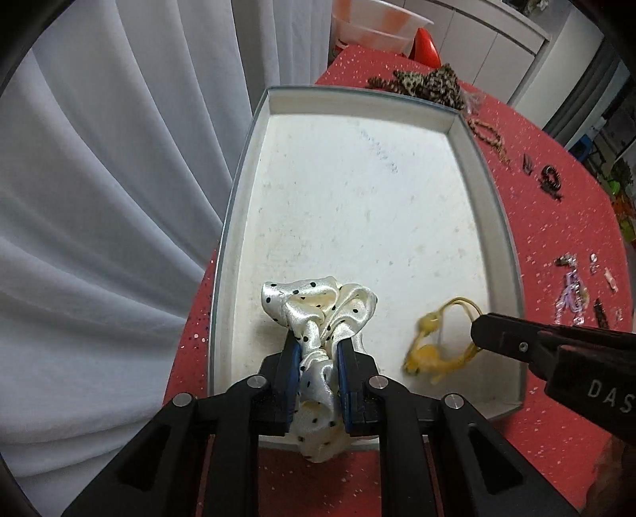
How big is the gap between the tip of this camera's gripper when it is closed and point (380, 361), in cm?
5.2

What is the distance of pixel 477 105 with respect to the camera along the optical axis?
24.5 cm

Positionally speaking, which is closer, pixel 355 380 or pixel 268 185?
pixel 355 380

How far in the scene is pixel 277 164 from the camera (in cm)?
19.8

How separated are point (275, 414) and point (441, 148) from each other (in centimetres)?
27.2

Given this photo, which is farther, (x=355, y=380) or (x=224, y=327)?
(x=224, y=327)

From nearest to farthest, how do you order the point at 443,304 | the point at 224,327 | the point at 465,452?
the point at 465,452
the point at 224,327
the point at 443,304

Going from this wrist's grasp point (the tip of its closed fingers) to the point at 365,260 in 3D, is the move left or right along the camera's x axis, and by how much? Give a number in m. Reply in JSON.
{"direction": "right", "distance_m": 0.032}

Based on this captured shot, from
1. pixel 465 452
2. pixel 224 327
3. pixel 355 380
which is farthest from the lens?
pixel 224 327

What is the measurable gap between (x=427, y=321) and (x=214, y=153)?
387 millimetres

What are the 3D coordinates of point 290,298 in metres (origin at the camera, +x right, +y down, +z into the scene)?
(-0.014, 0.013, 0.114)

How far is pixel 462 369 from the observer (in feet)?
0.497

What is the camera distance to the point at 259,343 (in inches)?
6.04

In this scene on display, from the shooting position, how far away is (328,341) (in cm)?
10.9

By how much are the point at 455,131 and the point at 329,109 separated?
0.463 feet

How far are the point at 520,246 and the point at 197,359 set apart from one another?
31.0 centimetres

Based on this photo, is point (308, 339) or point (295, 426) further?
point (308, 339)

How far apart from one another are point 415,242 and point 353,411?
0.144 m

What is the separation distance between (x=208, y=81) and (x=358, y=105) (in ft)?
0.811

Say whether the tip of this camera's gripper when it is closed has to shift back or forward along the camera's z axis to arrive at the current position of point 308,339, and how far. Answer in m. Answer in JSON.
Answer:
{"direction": "back", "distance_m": 0.025}

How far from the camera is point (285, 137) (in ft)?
0.684

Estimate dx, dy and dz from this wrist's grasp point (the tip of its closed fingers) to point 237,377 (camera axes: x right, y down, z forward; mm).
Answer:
(-55, 36, 15)

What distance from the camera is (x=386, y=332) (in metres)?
0.158

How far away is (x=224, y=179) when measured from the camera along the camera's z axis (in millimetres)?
404

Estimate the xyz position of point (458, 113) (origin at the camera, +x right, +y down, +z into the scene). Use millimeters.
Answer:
(150, -171, 196)

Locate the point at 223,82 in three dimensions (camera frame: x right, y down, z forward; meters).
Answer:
(-0.159, -0.306, 0.290)

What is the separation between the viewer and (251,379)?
76 mm
